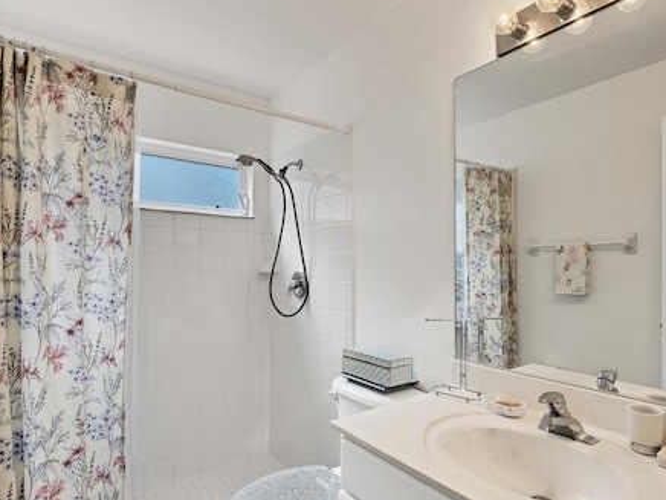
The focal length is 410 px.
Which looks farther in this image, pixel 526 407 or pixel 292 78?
pixel 292 78

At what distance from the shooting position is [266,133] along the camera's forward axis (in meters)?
2.80

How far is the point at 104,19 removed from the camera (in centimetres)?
203

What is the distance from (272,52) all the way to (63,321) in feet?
5.26

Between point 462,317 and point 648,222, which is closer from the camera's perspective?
point 648,222

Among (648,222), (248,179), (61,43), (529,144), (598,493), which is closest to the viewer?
(598,493)

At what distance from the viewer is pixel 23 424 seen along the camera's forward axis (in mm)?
1405

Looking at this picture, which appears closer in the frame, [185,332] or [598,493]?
[598,493]

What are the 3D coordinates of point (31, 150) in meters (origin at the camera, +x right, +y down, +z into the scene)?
(-0.97, -0.32, 1.48)

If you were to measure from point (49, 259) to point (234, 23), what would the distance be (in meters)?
1.29

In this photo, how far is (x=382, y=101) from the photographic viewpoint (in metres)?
1.82

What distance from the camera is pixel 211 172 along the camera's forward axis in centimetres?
268

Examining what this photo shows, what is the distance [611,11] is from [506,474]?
4.16 feet

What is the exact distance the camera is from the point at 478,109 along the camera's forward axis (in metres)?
1.36

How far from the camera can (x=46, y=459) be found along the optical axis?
1.43m

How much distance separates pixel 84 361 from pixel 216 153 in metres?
1.49

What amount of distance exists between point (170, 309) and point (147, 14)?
1.48 meters

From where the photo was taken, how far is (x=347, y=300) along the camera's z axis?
6.65 ft

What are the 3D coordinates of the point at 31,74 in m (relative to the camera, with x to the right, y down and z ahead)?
(-0.97, -0.57, 1.50)

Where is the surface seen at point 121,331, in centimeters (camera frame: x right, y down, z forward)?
(-77, 31, 158)

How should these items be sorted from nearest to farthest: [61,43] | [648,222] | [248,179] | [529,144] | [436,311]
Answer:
[648,222], [529,144], [436,311], [61,43], [248,179]

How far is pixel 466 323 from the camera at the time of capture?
1.39 metres

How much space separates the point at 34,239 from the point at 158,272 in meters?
1.02
